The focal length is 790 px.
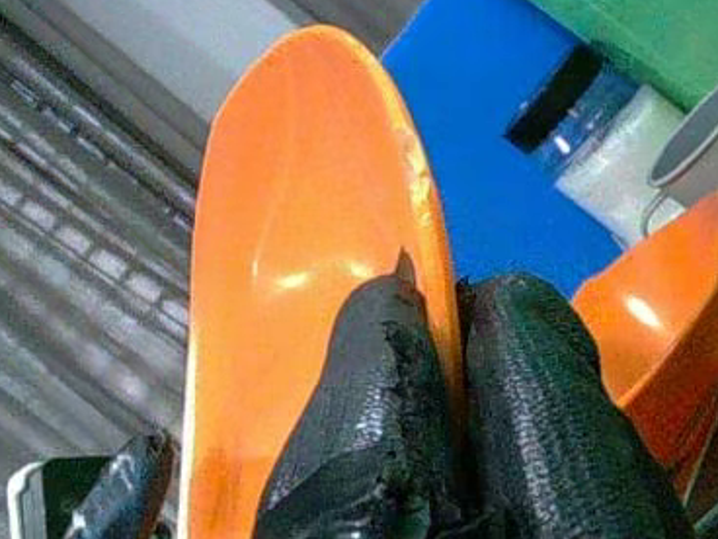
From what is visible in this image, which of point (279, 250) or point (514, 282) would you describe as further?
point (279, 250)

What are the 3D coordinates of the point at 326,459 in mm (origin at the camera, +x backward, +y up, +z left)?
(-68, -16, 3)

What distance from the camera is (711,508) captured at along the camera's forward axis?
307 millimetres

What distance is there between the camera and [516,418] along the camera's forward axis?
69 mm

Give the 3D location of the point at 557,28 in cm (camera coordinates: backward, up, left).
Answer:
(-68.5, 21.3, -17.6)

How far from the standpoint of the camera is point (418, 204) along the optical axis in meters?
0.092

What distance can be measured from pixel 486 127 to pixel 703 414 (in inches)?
15.98

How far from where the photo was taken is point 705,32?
0.477 metres

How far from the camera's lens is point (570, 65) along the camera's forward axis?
0.611 m

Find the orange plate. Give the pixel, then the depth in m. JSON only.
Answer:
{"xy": [295, 248], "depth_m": 0.206}

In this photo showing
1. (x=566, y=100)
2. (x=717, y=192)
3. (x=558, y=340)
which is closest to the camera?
(x=558, y=340)

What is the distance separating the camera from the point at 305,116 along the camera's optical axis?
0.596 feet

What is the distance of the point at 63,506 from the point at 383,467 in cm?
32.6

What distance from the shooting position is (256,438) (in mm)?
224

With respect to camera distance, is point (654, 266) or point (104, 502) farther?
point (654, 266)

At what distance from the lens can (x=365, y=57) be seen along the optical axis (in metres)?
0.129

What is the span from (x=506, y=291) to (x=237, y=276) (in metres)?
0.164

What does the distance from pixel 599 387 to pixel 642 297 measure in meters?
0.433
